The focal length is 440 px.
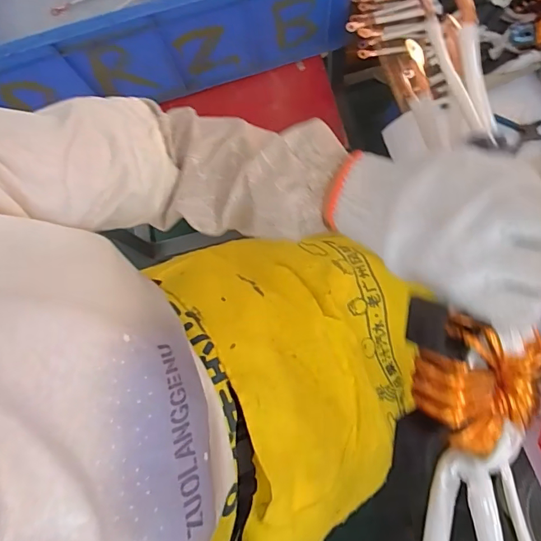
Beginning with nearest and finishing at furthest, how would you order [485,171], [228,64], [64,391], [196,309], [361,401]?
[485,171] < [64,391] < [196,309] < [361,401] < [228,64]

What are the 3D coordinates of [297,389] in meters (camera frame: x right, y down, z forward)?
(0.031, 0.112, 0.458)

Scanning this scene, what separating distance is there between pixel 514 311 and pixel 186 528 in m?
0.23

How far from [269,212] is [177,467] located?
0.17 m

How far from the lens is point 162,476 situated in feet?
0.95

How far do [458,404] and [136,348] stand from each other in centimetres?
19.1

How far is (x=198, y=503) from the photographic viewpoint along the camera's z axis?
0.30 meters

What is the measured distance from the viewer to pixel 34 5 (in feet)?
2.40

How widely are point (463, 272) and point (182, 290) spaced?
317 millimetres

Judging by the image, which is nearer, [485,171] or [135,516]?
[485,171]

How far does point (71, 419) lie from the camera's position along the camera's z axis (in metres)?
0.25

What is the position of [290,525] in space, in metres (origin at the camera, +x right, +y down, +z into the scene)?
(0.024, 0.234, 0.461)

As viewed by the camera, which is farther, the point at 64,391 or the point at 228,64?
the point at 228,64

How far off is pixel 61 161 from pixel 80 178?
0.02 metres

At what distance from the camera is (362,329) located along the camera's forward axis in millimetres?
551

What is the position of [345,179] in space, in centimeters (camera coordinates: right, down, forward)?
(5.2, -6.3, 28.3)

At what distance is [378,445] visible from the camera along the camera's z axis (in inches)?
21.14

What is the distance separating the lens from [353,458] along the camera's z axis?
51.3 centimetres

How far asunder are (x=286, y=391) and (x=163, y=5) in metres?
0.46

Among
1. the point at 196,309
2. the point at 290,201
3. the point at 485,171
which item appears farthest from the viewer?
the point at 196,309

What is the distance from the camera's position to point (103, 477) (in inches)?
10.40

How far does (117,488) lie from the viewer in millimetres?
270

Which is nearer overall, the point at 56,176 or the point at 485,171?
the point at 485,171
